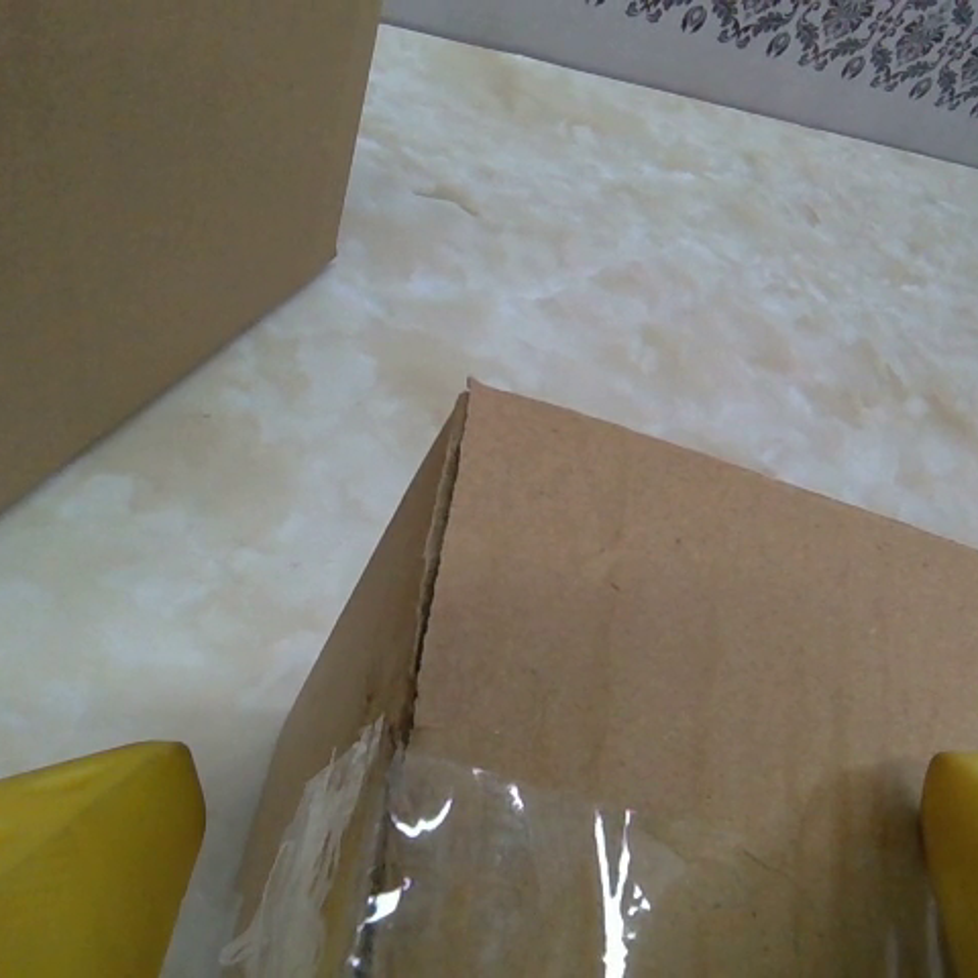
(1) Is the robot hand farther right than the box at column 131, row 164?
Solution: Yep
(2) Does a forward translation of 30 centimetres carry the gripper's fingertips past the point level with the box at column 131, row 164?
Solution: Yep
